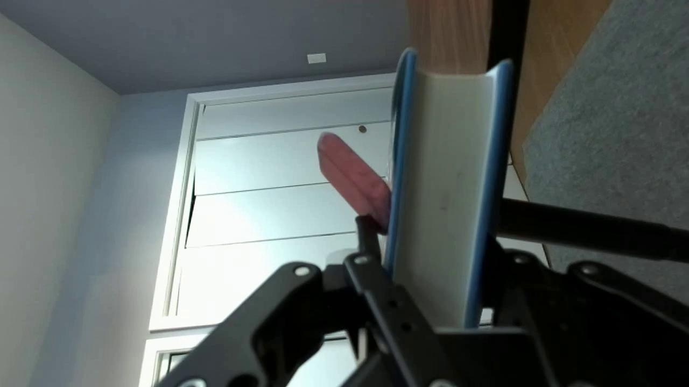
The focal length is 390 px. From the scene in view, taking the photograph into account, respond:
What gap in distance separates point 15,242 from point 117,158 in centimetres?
79.3

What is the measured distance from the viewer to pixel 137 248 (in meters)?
2.289

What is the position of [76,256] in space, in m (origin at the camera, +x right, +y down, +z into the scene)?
(-1.558, 0.349, 2.271)

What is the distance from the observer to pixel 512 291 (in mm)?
107

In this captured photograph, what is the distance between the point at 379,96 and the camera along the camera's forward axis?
290.8 centimetres

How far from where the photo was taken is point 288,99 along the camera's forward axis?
290.4 cm

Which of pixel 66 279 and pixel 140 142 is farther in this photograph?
pixel 140 142

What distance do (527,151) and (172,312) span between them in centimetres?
189.8

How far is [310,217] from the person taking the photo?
7.953 ft

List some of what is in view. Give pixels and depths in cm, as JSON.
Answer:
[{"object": "book", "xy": [450, 178], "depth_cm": 14.1}, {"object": "pink strip", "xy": [353, 178], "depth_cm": 16.9}]

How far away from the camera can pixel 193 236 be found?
234.9cm

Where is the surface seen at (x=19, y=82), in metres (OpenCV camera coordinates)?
(-1.779, -0.618, 2.144)

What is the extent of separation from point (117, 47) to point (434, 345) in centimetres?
291.5

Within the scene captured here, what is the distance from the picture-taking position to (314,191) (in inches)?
99.11

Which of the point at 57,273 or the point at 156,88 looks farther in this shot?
the point at 156,88

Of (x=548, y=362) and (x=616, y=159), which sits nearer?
(x=548, y=362)

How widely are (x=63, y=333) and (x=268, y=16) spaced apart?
208.1cm

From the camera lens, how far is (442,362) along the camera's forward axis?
7.5cm
